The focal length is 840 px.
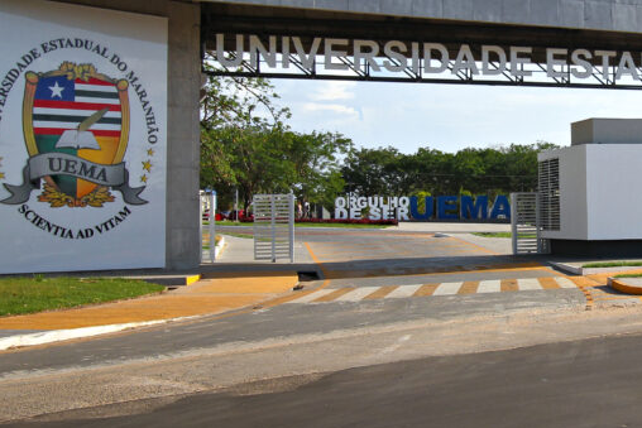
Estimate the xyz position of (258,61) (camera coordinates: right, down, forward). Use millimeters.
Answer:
(-1744, -4369, 24320)

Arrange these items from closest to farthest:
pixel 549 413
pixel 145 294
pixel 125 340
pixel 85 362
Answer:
pixel 549 413 < pixel 85 362 < pixel 125 340 < pixel 145 294

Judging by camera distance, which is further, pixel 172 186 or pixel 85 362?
pixel 172 186

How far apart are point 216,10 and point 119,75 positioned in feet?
10.9

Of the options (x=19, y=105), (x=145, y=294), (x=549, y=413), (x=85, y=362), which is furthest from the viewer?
(x=19, y=105)

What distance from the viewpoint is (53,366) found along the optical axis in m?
10.3

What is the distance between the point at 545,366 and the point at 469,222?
65.4 m

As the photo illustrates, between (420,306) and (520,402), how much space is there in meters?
8.58

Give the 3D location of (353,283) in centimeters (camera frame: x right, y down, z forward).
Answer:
(87, 179, 2206)

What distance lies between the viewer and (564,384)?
25.6 ft

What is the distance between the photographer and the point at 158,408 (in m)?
7.67

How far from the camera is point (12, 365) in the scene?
10569 millimetres

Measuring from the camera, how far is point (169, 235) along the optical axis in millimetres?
23227

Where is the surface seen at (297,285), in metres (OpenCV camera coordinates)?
(-0.54, 1.80, 21.71)

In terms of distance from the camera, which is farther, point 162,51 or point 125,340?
point 162,51

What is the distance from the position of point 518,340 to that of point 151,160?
47.1ft

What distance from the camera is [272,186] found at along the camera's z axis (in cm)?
7642

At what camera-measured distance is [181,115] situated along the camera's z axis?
23.3 m

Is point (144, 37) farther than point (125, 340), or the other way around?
point (144, 37)

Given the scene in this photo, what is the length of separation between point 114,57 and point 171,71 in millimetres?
1487

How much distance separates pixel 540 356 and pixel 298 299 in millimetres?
9259

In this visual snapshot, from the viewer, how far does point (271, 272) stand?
25.3 metres

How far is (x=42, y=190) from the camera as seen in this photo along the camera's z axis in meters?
22.2
